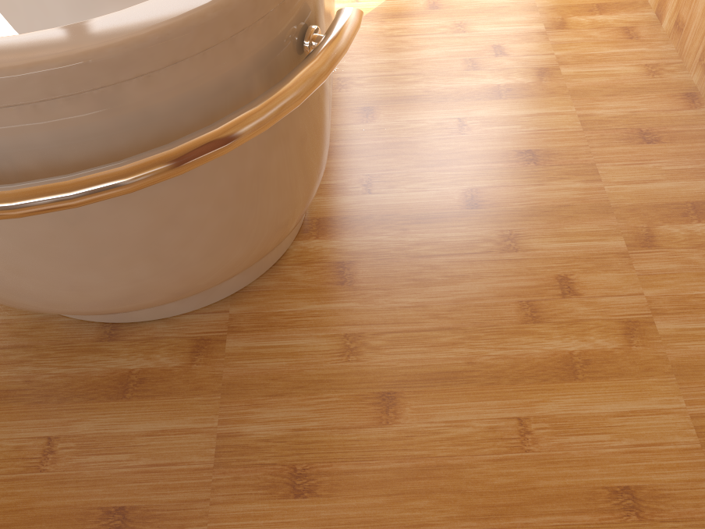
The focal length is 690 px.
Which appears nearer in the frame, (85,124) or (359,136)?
(85,124)

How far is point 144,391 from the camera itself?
128 centimetres

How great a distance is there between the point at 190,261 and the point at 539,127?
1009 mm

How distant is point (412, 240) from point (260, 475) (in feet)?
1.95

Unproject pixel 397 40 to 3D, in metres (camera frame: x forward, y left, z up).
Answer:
(1.98, -0.13, 0.64)

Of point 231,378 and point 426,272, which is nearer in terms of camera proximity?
point 231,378

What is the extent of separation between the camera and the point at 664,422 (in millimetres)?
1210

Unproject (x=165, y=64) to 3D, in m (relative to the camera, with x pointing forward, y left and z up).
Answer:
(0.82, 0.22, 0.24)

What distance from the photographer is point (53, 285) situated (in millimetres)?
1061

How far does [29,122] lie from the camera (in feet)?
2.64

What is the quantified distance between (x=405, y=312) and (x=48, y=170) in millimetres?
736

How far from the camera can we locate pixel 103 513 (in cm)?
114

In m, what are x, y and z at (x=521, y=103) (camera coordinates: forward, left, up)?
(1.78, -0.44, 0.42)

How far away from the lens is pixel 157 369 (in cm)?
131

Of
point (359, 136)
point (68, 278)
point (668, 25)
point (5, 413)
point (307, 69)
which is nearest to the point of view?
point (307, 69)

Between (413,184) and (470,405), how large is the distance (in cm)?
57

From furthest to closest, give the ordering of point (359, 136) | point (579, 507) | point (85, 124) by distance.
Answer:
point (359, 136)
point (579, 507)
point (85, 124)

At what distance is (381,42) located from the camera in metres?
1.98

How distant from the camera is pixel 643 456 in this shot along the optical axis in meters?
1.17

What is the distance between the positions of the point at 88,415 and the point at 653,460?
0.99 m

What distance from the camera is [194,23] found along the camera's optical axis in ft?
2.66

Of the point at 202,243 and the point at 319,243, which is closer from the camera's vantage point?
the point at 202,243

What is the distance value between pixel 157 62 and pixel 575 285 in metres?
0.95
